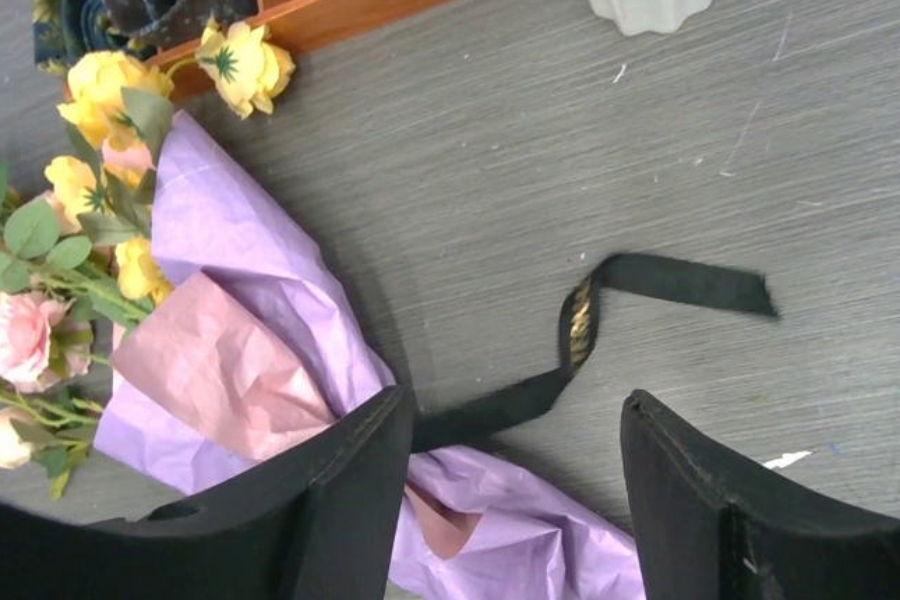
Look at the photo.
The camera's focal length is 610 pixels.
Query: If the robot was trying to centre the white vase, did its aim overshoot to the left?
Options: no | yes
Result: yes
Query: If the gripper visits the white vase and then comes home, is the homeward part of the trip rightward as seen from the wrist camera?
Options: yes | no
Result: no
